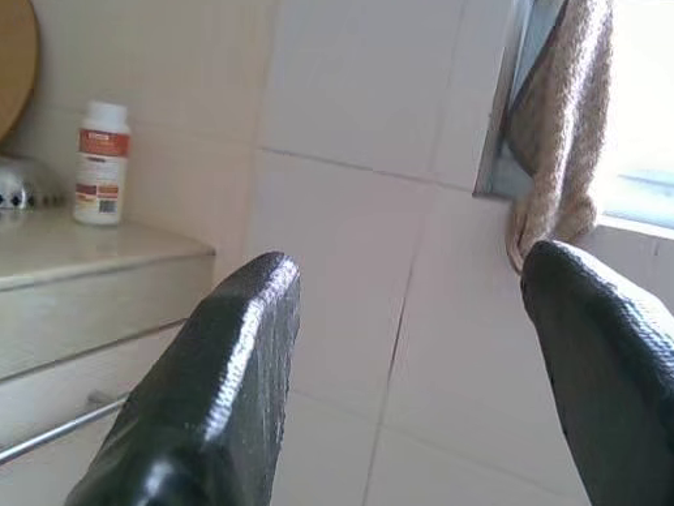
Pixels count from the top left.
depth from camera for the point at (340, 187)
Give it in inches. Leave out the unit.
21.5

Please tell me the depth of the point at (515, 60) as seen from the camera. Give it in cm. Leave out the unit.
47.1

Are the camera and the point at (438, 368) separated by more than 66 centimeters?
No.

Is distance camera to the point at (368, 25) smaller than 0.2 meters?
No.

